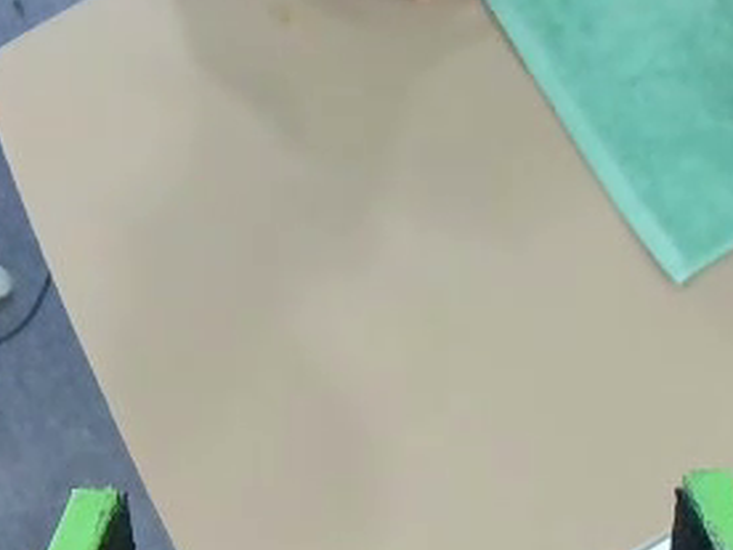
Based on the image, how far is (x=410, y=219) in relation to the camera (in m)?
0.721

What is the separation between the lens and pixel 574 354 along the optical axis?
0.687m

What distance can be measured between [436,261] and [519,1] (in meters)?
0.225

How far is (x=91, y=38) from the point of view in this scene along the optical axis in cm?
78.0

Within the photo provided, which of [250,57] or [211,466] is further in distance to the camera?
[250,57]

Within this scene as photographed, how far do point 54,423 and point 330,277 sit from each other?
3.570 ft

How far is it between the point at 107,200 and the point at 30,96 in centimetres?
12.3

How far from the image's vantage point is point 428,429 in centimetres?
68.6

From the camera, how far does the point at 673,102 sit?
72.0 cm

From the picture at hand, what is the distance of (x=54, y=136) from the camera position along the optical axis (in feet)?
2.503

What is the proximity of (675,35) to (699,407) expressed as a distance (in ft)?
0.972

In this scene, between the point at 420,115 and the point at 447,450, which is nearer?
the point at 447,450

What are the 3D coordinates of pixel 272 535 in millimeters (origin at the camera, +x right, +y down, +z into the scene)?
(-69, 188, 678)

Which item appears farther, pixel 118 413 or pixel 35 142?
pixel 35 142

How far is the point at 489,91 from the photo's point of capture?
737 millimetres

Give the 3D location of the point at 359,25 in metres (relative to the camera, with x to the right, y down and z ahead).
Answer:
(-0.006, -0.201, 0.759)

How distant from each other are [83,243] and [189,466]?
195 millimetres

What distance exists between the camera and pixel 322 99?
2.454ft

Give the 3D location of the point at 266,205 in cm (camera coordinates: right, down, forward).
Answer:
(-7.6, -5.2, 73.3)

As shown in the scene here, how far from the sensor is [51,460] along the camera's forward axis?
1.620 m

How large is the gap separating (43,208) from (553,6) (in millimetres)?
443
